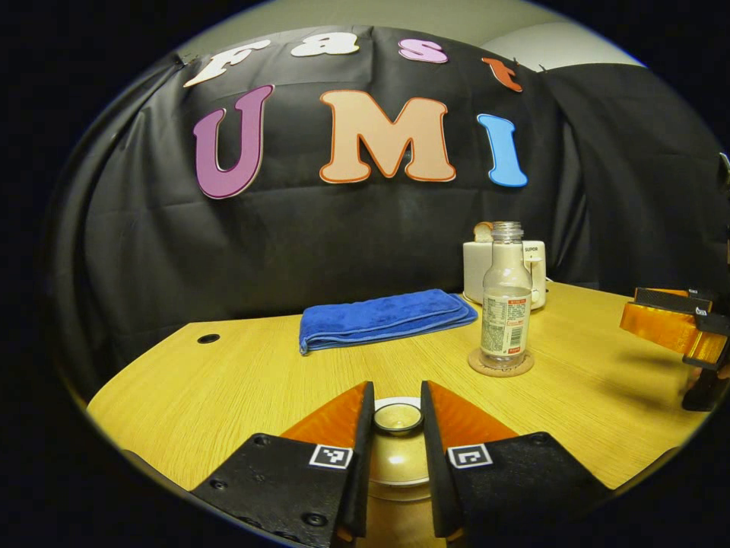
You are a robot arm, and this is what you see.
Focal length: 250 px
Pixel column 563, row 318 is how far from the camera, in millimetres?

Roughly 338 millimetres.

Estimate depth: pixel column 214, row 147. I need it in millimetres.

446 millimetres, roughly.

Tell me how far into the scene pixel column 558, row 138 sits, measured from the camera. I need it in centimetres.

I'd say 54.4 centimetres.

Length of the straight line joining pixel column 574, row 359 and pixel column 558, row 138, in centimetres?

Around 89.5 centimetres, point to point.

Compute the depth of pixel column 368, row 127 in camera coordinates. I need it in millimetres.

Roughly 499 millimetres.

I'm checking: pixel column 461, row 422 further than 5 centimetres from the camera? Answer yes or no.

yes

